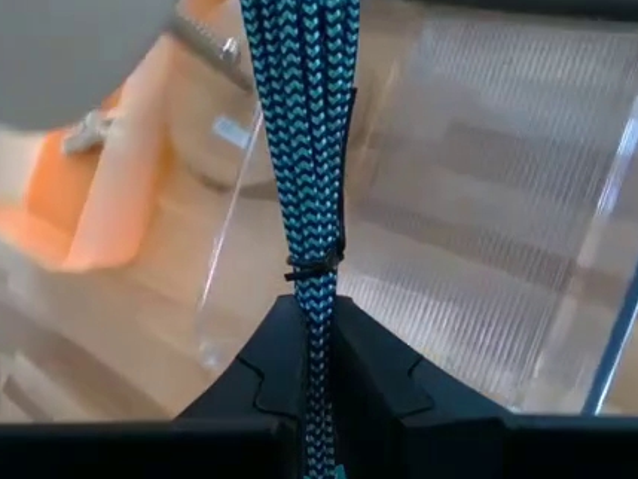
Please report the distance between the lens and the spot at pixel column 427, row 156. Use inches. 11.5 inches
What is the depth value of the spot at pixel column 607, row 94, in inches? 10.1 inches
The spot at pixel column 625, row 136 — depth, in inches? 9.9 inches
Checking: how far is the spot at pixel column 214, row 61 from the spot at pixel column 153, row 222, in inches? 6.0 inches
What's the distance from my viewpoint to the spot at pixel column 214, row 61, in inches? 10.8 inches
How far into the scene is the spot at pixel column 33, row 201, counting from the camera, in inches? 17.4 inches
Depth check: is the spot at pixel column 153, row 222 in front of the spot at pixel column 43, row 436 from the camera's point of view? no
